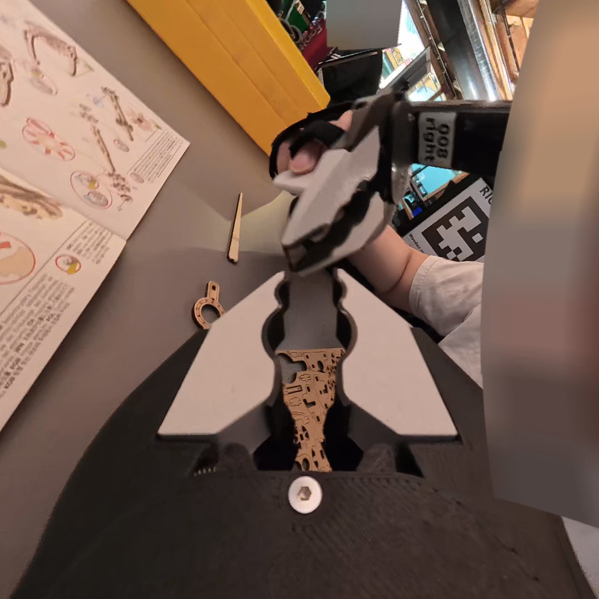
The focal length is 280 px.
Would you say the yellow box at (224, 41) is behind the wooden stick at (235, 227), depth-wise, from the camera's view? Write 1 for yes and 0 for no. 1
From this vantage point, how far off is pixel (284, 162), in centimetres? 22.8 centimetres
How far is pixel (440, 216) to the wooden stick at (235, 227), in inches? 27.6 inches
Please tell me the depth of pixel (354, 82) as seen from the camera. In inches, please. 67.4 inches
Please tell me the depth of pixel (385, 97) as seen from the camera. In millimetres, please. 177 millimetres
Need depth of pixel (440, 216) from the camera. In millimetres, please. 771 millimetres
